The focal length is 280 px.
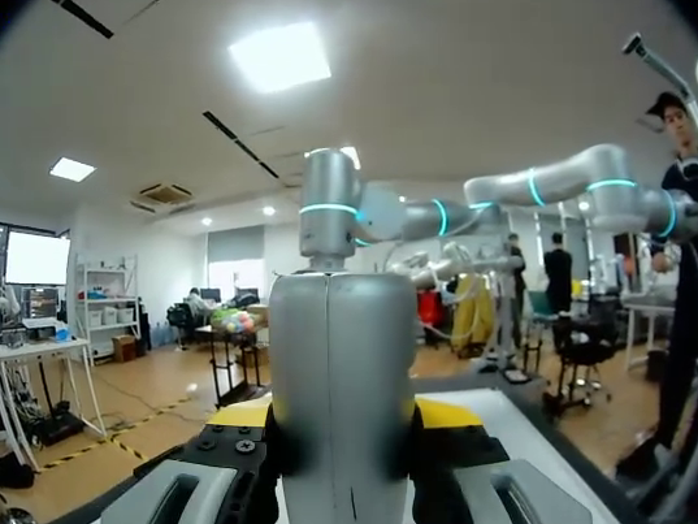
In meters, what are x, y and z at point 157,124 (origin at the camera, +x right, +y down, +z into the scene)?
(-1.799, -1.354, 1.908)

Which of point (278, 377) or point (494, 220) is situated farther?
point (494, 220)

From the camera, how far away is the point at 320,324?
0.07 m

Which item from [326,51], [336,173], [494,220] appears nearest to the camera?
[336,173]

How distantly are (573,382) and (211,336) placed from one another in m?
3.03

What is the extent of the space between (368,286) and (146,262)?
219.75 inches

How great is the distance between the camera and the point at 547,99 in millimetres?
1712

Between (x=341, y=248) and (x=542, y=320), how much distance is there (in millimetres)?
2187

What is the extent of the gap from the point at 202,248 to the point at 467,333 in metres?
5.42

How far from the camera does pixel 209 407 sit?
2.00 meters

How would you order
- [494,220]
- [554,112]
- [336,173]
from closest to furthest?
[336,173], [494,220], [554,112]

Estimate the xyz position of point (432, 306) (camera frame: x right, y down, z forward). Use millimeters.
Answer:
(1312, 686, 4165)

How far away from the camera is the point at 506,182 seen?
0.61 m

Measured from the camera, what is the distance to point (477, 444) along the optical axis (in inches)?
2.41

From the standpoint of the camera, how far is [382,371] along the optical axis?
2.86 inches

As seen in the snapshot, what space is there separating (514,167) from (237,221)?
4.89 meters

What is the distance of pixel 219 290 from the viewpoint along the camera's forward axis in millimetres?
5163

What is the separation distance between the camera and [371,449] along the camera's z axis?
69mm

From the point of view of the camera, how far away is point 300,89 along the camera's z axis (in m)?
1.94

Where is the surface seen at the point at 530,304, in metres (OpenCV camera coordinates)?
(1.662, 0.361, 2.099)

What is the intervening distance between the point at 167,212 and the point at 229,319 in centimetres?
359.8

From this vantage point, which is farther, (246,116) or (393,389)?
(246,116)

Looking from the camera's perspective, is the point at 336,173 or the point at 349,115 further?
the point at 349,115
